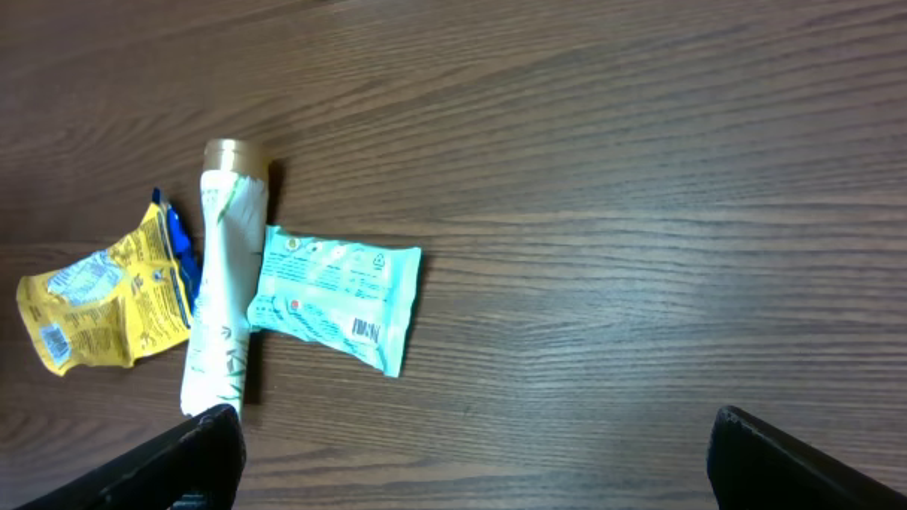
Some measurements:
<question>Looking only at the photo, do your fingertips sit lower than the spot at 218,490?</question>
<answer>no</answer>
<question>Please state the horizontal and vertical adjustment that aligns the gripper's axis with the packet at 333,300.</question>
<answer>left by 9.8 centimeters, then down by 9.6 centimeters</answer>
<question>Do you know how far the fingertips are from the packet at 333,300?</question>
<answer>approx. 25.8 centimeters</answer>
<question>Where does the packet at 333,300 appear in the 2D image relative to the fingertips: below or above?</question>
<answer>above</answer>
